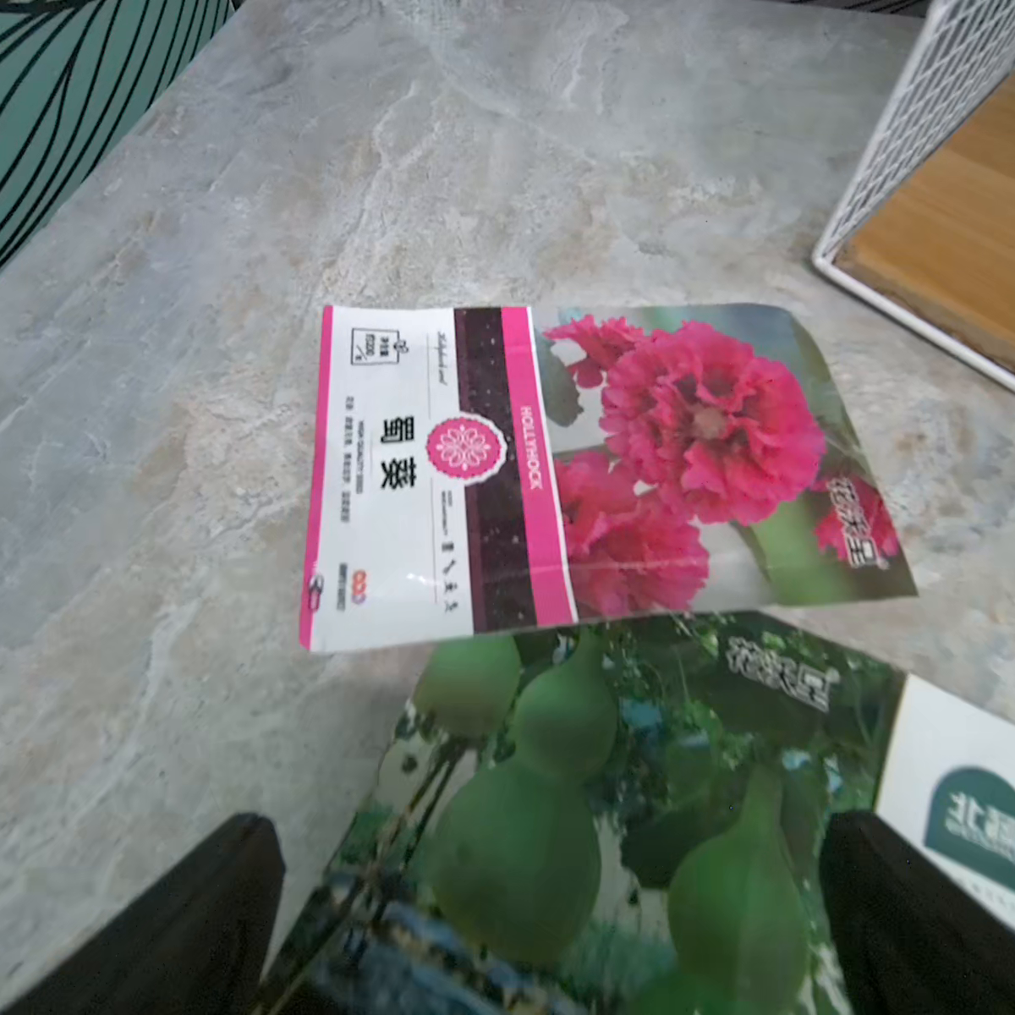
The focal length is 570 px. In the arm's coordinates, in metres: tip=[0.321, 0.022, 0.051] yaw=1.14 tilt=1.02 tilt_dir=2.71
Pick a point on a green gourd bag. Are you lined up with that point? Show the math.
Green gourd bag: at (611, 790)
Going straight down, the gripper lands at: (553, 849)
Offset right in the picture ≈ 0.013 m
Offset up in the picture ≈ 0.012 m
Picture right, in the arm's axes = (cos(yaw), sin(yaw)) = (cos(1.14), sin(1.14)) = (0.418, 0.909)
Picture up, in the arm's axes = (-sin(yaw), cos(yaw)) = (-0.909, 0.418)
Move = offset right · picture right + offset up · picture up = 0.013 · (0.418, 0.909) + 0.012 · (-0.909, 0.418) = (-0.005, 0.017) m
Target = tip + move = (0.321, 0.022) + (-0.005, 0.017) = (0.316, 0.039) m
Length of the move = √((-0.005)² + 0.017²) = 0.018 m
Lined up (within 0.02 m)? 0.018 < 0.02, so yes
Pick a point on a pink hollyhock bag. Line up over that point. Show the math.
Pink hollyhock bag: at (591, 473)
Going straight down, the gripper lands at: (553, 849)
Offset right in the picture ≈ 0.012 m
Offset up in the picture ≈ 0.097 m
Picture right, in the arm's axes = (cos(yaw), sin(yaw)) = (cos(1.14), sin(1.14)) = (0.418, 0.909)
Picture up, in the arm's axes = (-sin(yaw), cos(yaw)) = (-0.909, 0.418)
Move = offset right · picture right + offset up · picture up = 0.012 · (0.418, 0.909) + 0.097 · (-0.909, 0.418) = (-0.083, 0.051) m
Target = tip + move = (0.321, 0.022) + (-0.083, 0.051) = (0.238, 0.073) m
Length of the move = √((-0.083)² + 0.051²) = 0.097 m
Lined up before moving (within 0.02 m)? 0.097 ≥ 0.02, so no
